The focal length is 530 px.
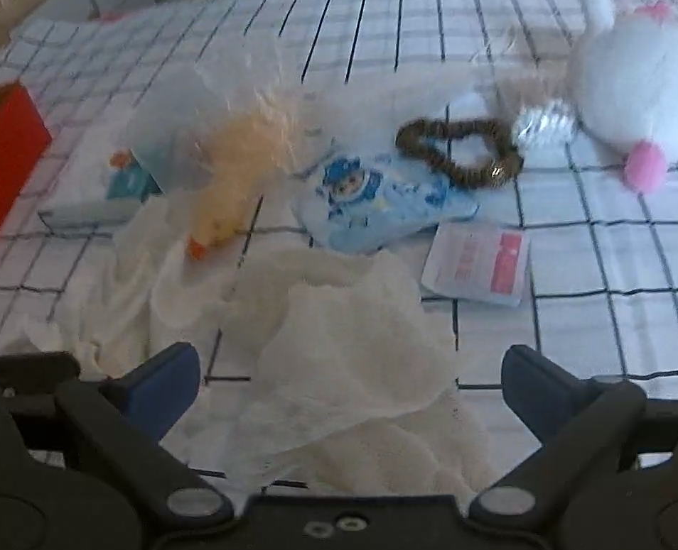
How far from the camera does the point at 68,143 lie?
16.69 inches

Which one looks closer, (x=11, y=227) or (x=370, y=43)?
(x=11, y=227)

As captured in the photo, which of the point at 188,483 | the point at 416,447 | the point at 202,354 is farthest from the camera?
the point at 202,354

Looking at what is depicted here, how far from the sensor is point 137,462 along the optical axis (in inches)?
2.61

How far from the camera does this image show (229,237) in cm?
30.4

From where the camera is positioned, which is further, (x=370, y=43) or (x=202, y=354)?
(x=370, y=43)

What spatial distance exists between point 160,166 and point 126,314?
10.0cm

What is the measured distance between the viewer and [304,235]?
30.1 centimetres

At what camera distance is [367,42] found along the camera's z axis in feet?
1.419

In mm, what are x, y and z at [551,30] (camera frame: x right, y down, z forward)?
(188, -214, 406)

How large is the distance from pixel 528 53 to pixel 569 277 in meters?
0.230

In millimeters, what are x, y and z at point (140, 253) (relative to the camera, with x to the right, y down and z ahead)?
(-124, -12, 314)

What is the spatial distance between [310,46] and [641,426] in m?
0.444

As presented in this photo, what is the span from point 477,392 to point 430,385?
42mm

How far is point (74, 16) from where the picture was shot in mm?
848

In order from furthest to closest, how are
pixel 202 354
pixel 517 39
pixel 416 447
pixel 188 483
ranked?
pixel 517 39, pixel 202 354, pixel 416 447, pixel 188 483

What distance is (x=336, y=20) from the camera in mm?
473

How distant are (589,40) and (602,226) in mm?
115

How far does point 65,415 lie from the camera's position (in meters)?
0.079

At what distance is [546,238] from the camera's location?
10.58 inches

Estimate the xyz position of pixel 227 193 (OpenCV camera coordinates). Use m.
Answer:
(-0.067, -0.048, 0.309)

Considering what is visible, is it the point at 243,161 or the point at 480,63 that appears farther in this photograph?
the point at 480,63

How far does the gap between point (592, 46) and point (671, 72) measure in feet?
0.173
